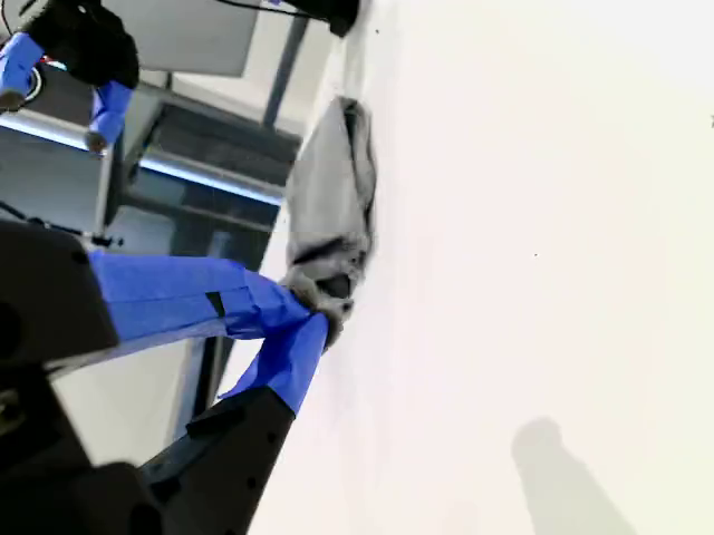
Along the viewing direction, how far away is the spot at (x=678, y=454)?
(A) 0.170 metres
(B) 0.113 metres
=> (B)
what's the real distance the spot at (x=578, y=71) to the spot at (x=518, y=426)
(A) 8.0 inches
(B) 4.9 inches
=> (B)
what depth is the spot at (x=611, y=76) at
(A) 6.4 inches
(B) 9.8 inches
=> (A)
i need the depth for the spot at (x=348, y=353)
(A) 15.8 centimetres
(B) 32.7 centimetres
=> (B)
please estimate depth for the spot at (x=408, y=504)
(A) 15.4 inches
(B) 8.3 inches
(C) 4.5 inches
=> (B)
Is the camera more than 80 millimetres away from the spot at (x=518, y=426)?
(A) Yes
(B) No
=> (A)
